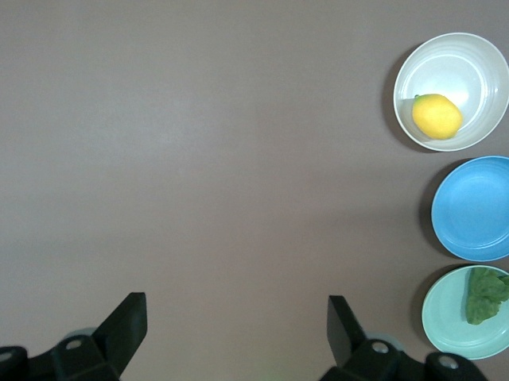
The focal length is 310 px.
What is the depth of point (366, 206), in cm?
58.7
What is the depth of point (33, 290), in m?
0.636
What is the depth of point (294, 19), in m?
0.540
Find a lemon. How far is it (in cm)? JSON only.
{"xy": [437, 117], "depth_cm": 49.7}
